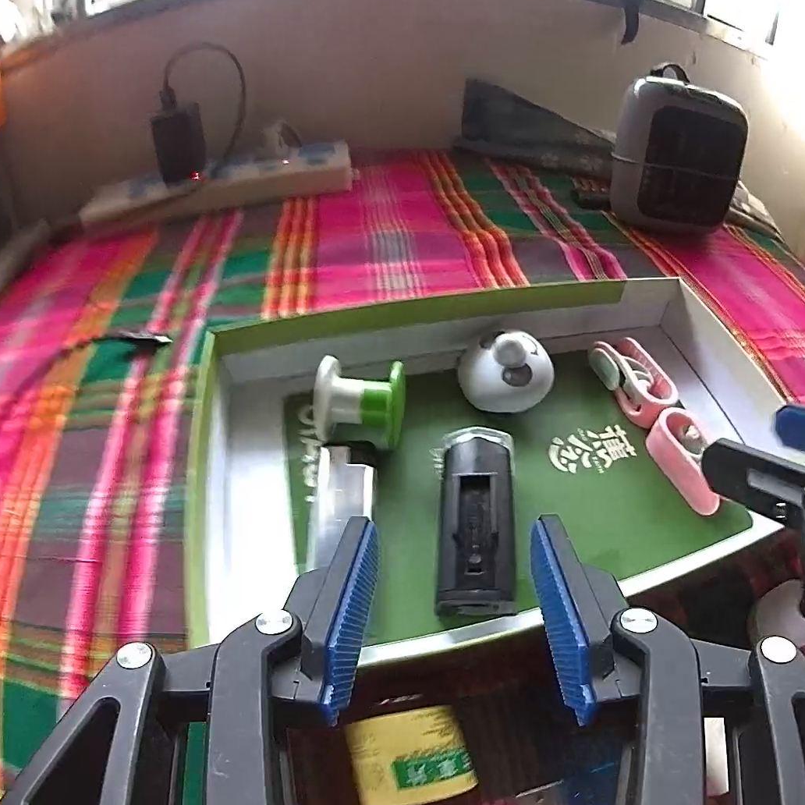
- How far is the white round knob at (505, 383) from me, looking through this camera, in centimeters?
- Around 20.1 cm.
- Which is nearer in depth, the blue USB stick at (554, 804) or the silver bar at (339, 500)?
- The blue USB stick.
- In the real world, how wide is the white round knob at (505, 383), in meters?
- Around 0.041 m.
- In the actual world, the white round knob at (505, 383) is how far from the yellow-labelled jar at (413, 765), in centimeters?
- Around 14.8 cm.
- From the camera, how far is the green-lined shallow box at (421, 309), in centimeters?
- Around 21.2 cm.
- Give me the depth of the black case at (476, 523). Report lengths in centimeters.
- Around 15.1 cm.
